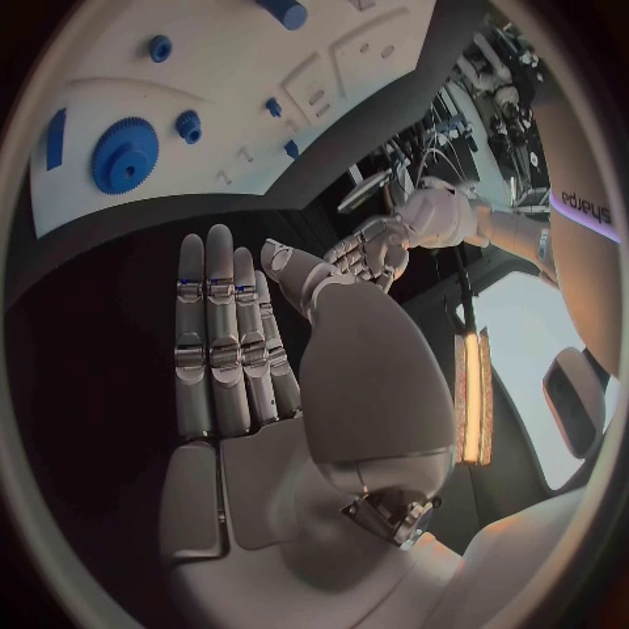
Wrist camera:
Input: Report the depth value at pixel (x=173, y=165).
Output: about 13.4 centimeters
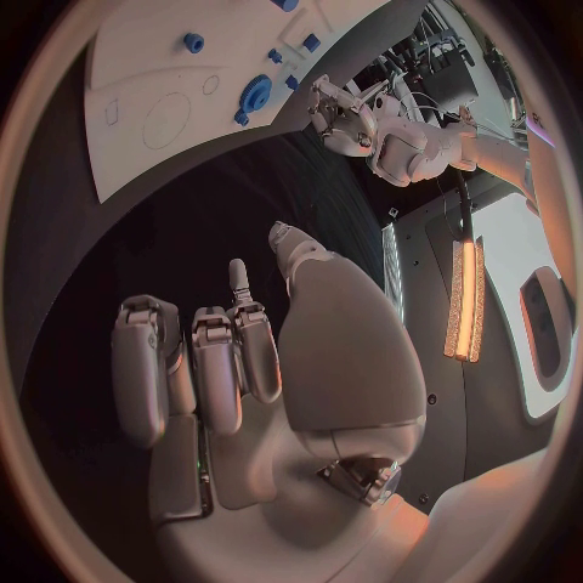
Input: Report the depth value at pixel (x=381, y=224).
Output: about 277.6 centimeters
